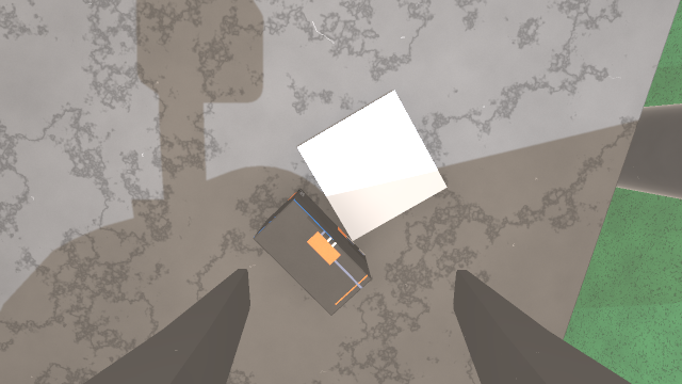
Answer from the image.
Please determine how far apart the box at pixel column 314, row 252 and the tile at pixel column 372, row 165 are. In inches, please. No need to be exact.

3 in

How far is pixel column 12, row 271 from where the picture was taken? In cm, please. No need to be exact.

30 cm

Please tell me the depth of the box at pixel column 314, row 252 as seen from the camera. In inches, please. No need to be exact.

10 in

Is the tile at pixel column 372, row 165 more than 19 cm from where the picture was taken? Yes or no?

yes

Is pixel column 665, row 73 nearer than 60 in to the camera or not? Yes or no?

yes

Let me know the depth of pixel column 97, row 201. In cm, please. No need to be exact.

30 cm

